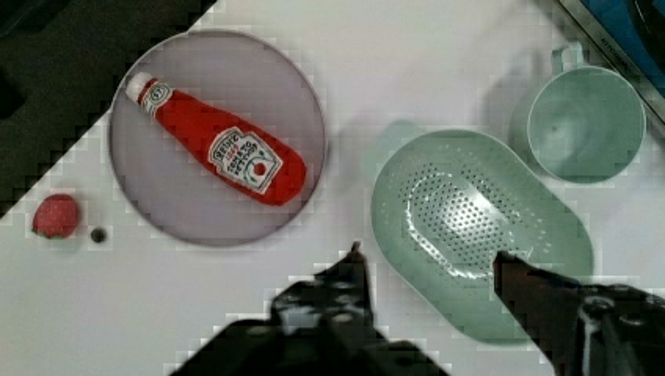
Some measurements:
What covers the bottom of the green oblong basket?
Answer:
It is covered with many small round holes.
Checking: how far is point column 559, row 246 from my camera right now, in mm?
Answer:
519
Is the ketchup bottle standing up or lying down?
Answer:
Lying down.
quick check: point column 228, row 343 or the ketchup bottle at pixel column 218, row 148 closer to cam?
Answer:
point column 228, row 343
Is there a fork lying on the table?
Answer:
No, there isn't.
